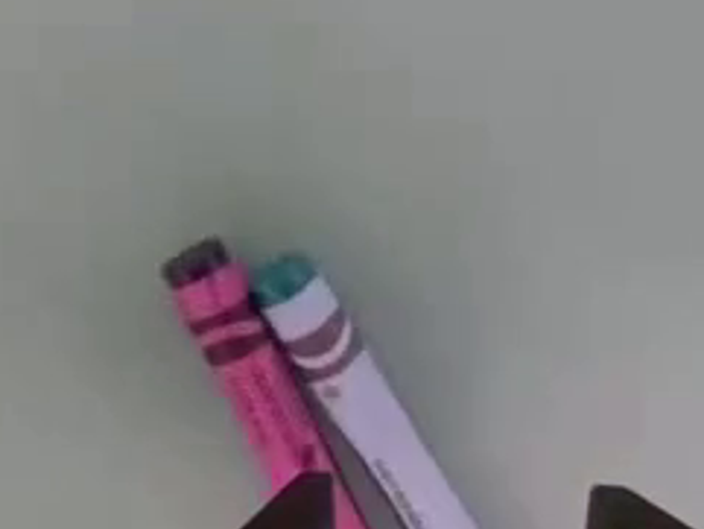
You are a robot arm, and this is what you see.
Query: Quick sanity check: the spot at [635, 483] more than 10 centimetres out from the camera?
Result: yes
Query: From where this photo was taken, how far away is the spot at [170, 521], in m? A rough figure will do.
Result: 0.13
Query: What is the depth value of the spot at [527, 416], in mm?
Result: 139
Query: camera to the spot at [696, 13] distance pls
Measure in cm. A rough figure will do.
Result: 13
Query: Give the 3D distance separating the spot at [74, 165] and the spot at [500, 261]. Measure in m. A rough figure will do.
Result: 0.06
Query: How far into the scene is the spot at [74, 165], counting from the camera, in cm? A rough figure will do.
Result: 12
